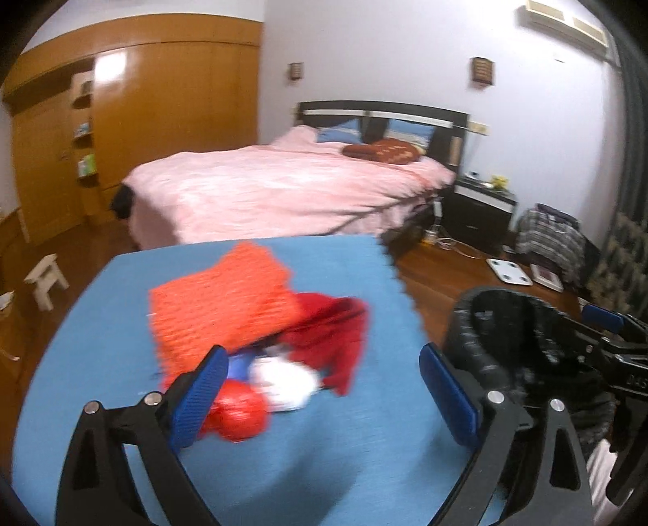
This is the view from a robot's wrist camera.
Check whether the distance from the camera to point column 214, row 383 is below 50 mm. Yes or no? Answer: no
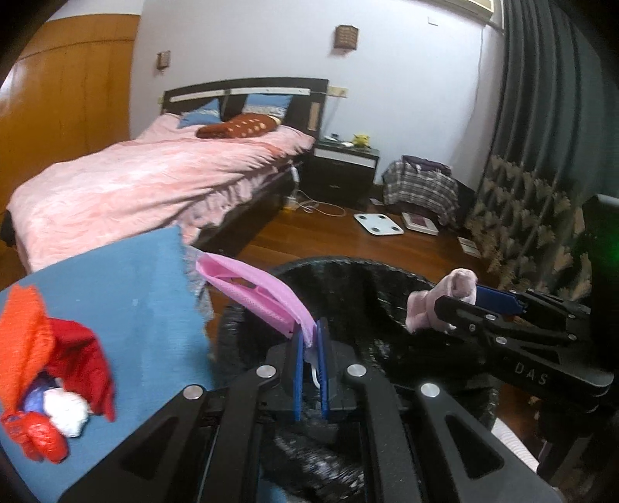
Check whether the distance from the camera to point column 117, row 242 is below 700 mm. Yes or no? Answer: yes
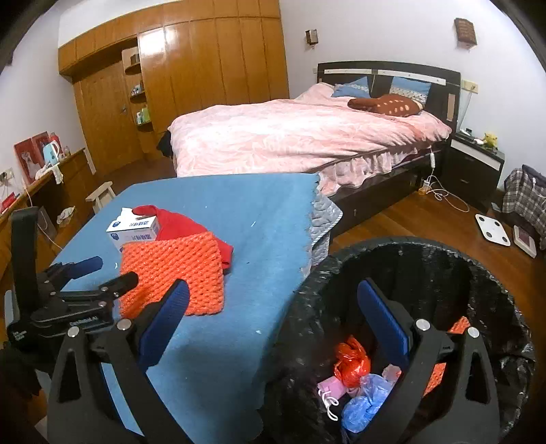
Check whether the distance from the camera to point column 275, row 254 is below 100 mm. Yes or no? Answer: no
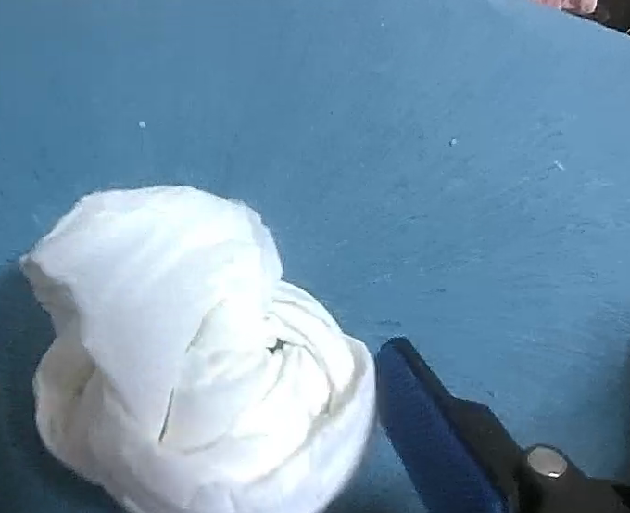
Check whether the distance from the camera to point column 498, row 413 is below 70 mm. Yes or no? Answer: no
